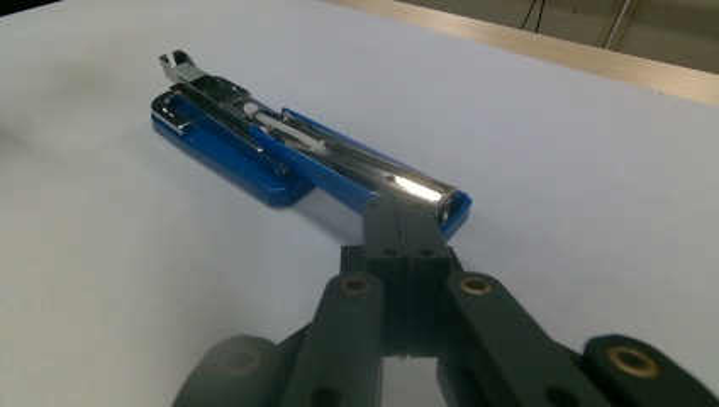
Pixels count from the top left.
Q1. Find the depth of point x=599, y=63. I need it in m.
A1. 0.328 m.

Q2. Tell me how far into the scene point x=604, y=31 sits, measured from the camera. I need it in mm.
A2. Close to 1159 mm.

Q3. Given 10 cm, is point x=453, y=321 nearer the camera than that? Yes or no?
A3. Yes

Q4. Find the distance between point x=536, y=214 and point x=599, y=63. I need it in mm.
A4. Close to 234 mm.

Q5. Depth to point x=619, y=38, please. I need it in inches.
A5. I'd say 45.4 in.

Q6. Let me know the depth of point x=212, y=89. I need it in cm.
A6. Maybe 22.1 cm.

